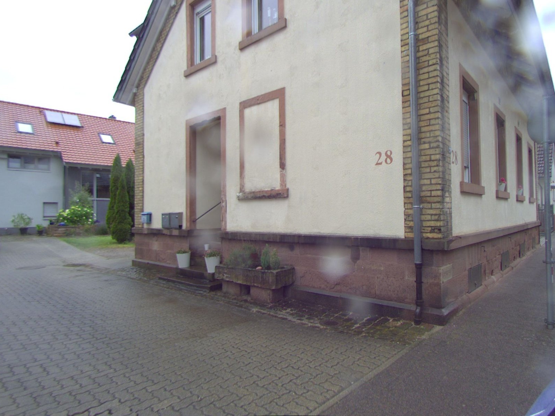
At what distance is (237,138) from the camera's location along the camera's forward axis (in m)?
7.60

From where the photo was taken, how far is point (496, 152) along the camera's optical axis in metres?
7.38

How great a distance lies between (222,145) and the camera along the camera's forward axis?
25.9 ft

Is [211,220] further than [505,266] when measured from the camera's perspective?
Yes

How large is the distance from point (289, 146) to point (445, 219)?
311 centimetres

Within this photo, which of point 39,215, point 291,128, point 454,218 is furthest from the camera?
point 39,215

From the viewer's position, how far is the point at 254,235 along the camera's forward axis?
7036mm

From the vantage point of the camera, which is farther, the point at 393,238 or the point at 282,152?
the point at 282,152

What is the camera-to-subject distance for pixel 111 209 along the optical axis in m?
17.7

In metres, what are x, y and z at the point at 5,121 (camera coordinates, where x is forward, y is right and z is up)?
(25.73, -19.66, 6.01)

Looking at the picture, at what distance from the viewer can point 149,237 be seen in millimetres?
10287

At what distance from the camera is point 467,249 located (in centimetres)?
542

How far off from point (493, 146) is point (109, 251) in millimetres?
14396

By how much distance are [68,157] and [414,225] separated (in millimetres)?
26550

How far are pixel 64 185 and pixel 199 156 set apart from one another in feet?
71.5

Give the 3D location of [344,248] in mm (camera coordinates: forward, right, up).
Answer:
(5637, 1106, -638)

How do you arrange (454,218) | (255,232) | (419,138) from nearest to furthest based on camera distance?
(419,138) → (454,218) → (255,232)

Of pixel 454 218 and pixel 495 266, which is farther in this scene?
pixel 495 266

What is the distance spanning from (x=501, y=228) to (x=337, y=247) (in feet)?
12.6

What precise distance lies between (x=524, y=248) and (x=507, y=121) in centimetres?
380

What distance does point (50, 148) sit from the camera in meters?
25.3

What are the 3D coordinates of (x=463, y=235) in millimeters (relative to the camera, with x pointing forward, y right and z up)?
(5065, 2799, -402)

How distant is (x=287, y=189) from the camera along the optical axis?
6489mm
